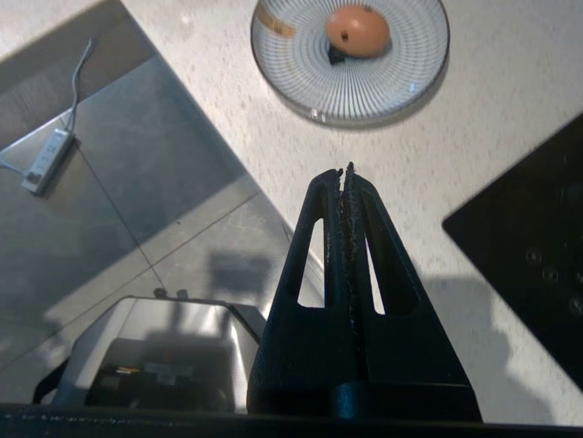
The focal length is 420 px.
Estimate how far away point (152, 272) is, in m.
1.194
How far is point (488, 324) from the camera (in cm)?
33.5
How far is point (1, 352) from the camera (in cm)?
113.5
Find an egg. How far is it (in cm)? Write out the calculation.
Pixel: (357, 24)
Endpoints: (326, 31), (389, 31)
Size in pixels = 389 - 326 = 63 px
True size ~ 5.5 cm
Distance = focal length * true size / size in pixels = 420 * 5.5 / 63 = 36.7 cm
